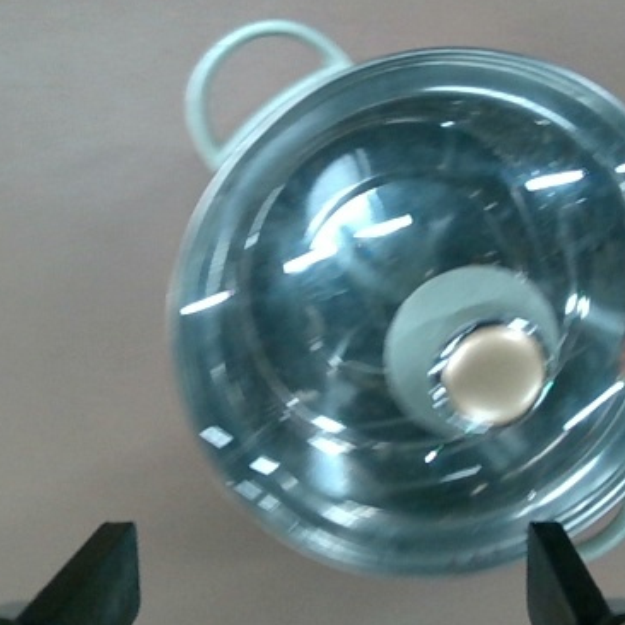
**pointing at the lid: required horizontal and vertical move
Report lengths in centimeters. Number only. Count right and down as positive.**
[+3.4, -5.3]

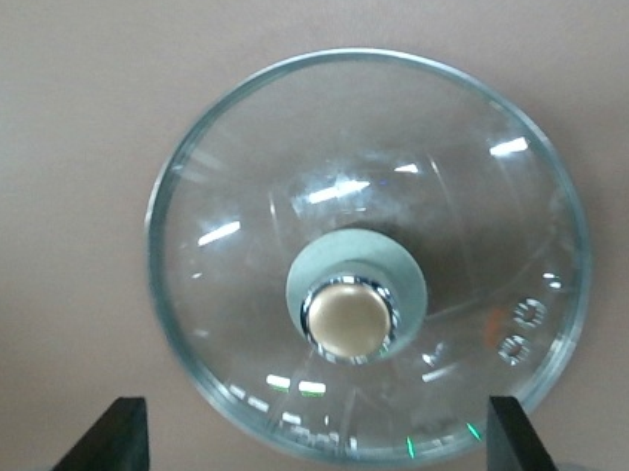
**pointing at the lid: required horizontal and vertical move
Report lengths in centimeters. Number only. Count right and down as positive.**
[+1.7, -2.7]

